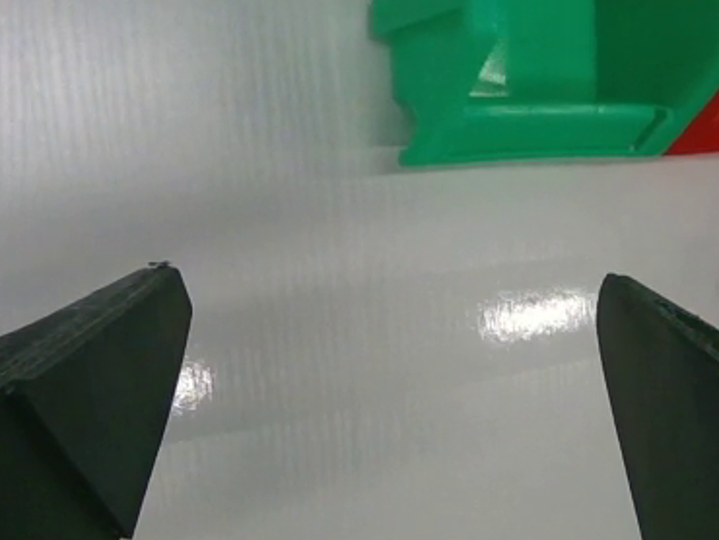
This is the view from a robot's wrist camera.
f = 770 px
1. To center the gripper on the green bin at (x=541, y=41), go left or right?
Right
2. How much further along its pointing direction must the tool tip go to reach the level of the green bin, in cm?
17.1 cm
